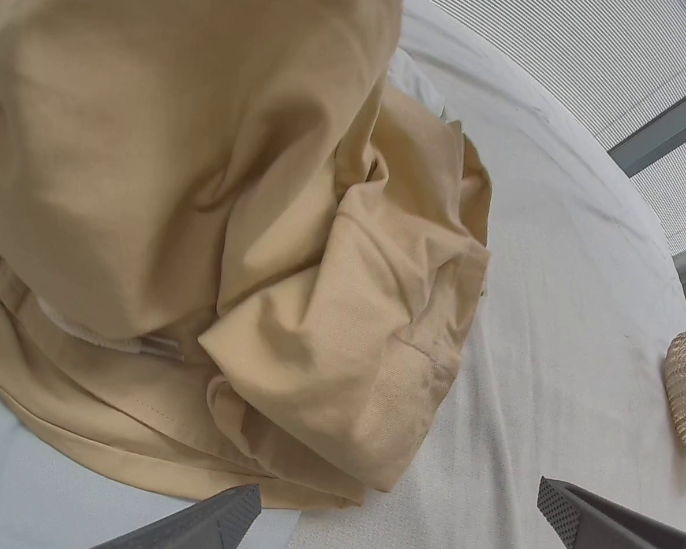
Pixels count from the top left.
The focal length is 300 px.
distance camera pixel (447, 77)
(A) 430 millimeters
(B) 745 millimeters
A
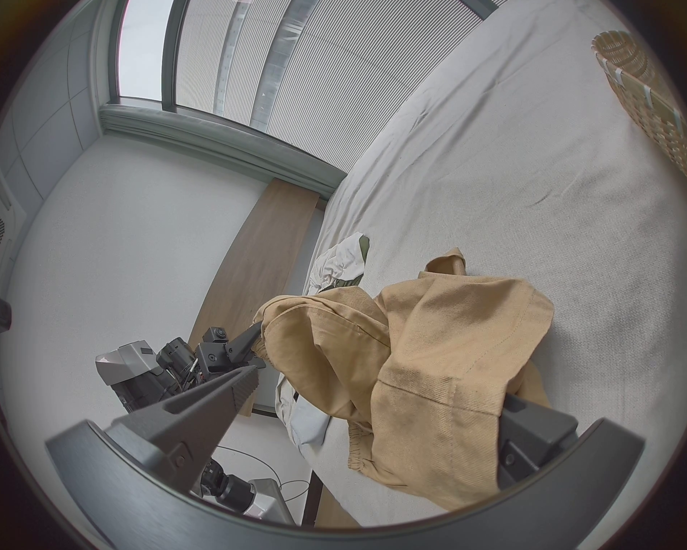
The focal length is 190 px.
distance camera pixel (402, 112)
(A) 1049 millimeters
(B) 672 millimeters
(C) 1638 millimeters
B
